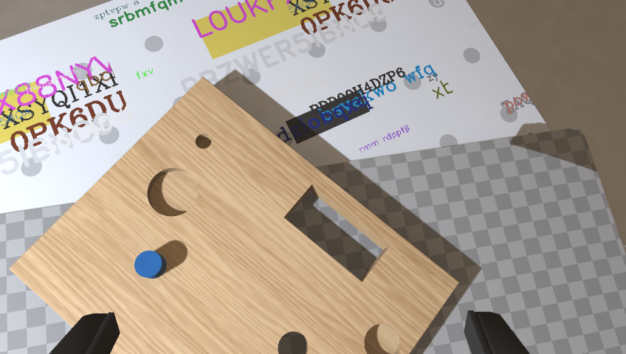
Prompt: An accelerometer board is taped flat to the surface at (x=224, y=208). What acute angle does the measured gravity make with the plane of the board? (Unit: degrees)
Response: 90

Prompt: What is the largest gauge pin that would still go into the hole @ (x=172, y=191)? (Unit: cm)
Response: 3.2

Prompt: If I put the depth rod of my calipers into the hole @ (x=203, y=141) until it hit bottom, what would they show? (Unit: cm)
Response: 1.0

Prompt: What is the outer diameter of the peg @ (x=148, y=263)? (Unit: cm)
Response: 1.5

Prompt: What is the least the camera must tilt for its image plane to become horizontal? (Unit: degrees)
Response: 16

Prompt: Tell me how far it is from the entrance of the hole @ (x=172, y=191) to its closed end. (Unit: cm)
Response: 0.8

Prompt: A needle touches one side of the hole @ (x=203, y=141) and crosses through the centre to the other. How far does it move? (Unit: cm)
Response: 1.0

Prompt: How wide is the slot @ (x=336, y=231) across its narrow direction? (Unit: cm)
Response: 2.9

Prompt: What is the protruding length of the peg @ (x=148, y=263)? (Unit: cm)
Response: 1.2

